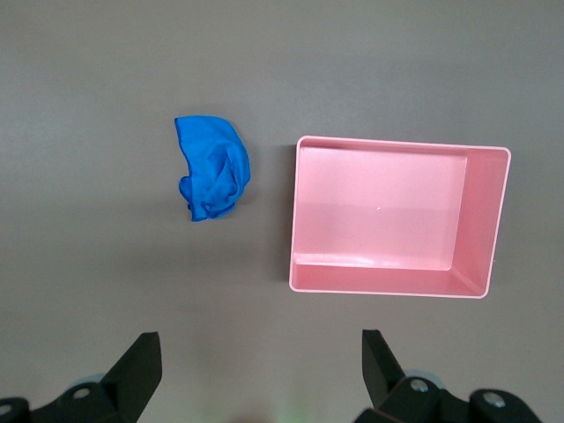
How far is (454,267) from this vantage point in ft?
2.083

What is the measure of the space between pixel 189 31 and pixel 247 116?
16.6 cm

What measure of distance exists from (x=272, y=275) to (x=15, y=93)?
547mm

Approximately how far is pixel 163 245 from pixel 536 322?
0.742 meters

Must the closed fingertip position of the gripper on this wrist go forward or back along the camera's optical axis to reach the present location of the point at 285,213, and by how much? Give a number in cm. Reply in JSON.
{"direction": "forward", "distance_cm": 45.9}

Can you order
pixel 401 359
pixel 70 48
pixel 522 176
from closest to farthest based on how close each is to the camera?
pixel 70 48 < pixel 522 176 < pixel 401 359

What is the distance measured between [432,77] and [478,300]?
42.9cm

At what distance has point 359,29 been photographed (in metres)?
0.565

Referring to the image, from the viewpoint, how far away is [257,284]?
647mm

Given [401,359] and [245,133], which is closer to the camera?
[245,133]

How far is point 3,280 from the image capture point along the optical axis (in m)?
0.639

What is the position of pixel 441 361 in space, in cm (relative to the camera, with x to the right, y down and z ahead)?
(31.9, 30.1, 68.3)

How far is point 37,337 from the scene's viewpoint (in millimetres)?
661

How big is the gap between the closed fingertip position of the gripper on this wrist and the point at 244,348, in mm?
553

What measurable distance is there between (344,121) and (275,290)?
1.099 ft

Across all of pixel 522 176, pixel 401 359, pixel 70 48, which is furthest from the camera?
pixel 401 359

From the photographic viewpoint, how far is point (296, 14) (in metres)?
0.559

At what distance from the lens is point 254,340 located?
66.9 cm

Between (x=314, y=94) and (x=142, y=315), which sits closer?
(x=314, y=94)

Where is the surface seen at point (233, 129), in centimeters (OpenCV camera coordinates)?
(-8.7, -14.6, 59.5)

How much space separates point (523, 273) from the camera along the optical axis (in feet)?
2.130

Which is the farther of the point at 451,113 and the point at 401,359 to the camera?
the point at 401,359

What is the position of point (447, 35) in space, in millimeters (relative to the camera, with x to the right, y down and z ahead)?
(275, -298, 568)

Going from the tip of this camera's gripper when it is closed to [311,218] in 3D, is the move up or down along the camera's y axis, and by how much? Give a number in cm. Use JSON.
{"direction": "up", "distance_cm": 4.9}

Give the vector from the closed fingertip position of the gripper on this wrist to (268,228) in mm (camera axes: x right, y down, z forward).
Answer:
(-18, -31, 464)

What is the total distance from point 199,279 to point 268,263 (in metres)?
0.134

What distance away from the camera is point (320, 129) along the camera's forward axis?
1.952 ft
